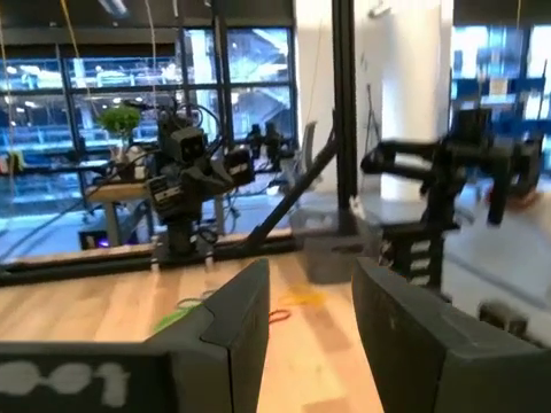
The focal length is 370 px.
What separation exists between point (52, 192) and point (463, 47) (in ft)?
16.22

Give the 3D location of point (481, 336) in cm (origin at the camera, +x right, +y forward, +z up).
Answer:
(3.4, 6.1, -2.2)

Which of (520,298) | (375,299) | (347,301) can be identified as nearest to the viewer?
(375,299)

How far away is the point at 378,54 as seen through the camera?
3.81 m

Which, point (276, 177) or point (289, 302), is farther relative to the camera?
point (276, 177)

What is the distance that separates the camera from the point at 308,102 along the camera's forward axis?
4136 mm

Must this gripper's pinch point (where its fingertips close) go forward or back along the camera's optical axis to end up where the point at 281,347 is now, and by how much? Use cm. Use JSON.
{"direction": "forward", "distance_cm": 35.3}

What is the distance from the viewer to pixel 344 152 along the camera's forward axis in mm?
784

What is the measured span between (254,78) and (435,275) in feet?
12.59

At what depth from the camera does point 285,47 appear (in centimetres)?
424.6

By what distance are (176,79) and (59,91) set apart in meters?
1.27

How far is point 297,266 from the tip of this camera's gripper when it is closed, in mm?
620

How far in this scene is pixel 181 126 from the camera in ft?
2.11

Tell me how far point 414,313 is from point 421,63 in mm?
4063

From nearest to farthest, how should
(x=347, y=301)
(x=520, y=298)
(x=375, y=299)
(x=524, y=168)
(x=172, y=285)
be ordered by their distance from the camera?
(x=375, y=299), (x=347, y=301), (x=172, y=285), (x=524, y=168), (x=520, y=298)

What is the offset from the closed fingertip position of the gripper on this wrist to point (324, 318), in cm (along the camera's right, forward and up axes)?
(5.8, 41.7, -13.9)

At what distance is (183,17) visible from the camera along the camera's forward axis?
4048 mm

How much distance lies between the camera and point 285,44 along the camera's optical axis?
13.904ft

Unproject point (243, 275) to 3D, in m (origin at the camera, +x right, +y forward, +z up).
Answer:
(-0.008, 0.092, -0.017)

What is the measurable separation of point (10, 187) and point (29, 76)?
1.22 meters

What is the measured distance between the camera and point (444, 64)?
3.71m

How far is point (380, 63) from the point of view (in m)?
3.83

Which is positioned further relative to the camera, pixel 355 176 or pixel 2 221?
pixel 2 221

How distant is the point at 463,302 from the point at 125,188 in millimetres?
2108

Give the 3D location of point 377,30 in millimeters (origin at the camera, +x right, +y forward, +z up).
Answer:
(1029, 3751, 1784)

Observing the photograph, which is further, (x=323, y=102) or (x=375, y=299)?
(x=323, y=102)

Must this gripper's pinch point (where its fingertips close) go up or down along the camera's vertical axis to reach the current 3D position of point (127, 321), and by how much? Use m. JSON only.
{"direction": "down", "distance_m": 0.151}
